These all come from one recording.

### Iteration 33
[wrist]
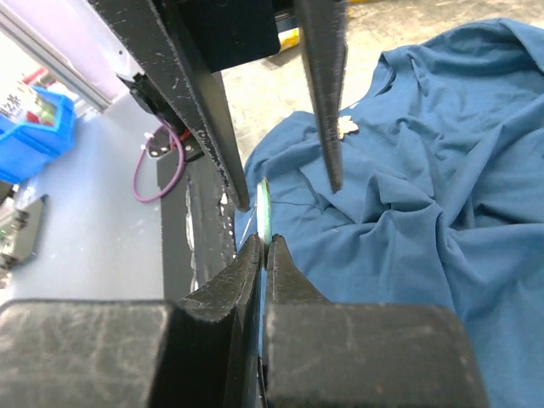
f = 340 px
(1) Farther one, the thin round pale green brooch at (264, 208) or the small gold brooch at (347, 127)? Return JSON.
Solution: {"result": "small gold brooch"}
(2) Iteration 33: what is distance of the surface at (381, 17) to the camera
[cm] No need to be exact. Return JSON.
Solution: {"result_cm": 54}
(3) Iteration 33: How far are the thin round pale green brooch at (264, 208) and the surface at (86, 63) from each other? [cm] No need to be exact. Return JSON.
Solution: {"result_cm": 84}

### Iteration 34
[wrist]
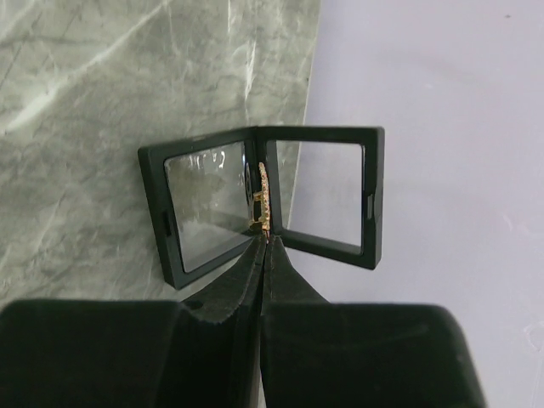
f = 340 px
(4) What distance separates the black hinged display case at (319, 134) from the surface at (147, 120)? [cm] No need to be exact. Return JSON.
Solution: {"result_cm": 8}

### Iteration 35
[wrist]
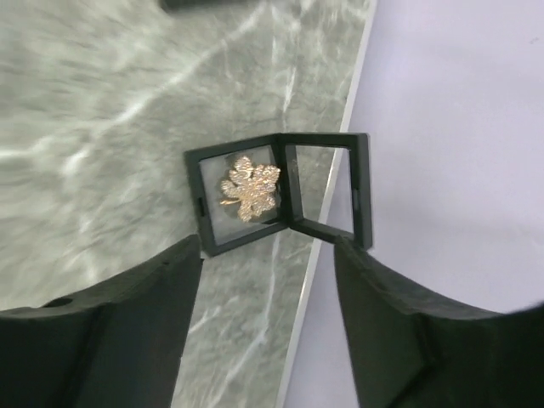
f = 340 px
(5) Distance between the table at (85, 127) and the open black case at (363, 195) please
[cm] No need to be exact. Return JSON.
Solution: {"result_cm": 15}
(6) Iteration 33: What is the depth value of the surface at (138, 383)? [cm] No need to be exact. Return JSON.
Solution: {"result_cm": 3}
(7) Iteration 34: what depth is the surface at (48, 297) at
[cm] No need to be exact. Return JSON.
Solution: {"result_cm": 13}
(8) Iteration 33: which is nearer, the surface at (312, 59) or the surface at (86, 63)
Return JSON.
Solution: {"result": "surface at (312, 59)"}
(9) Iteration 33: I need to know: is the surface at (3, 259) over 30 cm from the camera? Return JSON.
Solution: {"result": true}
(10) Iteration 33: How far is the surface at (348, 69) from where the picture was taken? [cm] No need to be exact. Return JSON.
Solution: {"result_cm": 51}
